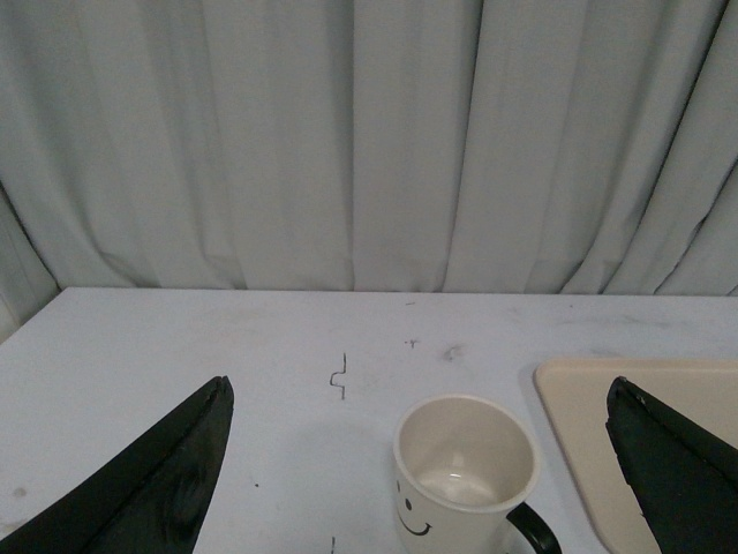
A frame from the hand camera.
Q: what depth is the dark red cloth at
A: dark red cloth not found
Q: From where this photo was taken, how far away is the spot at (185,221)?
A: 21.3 in
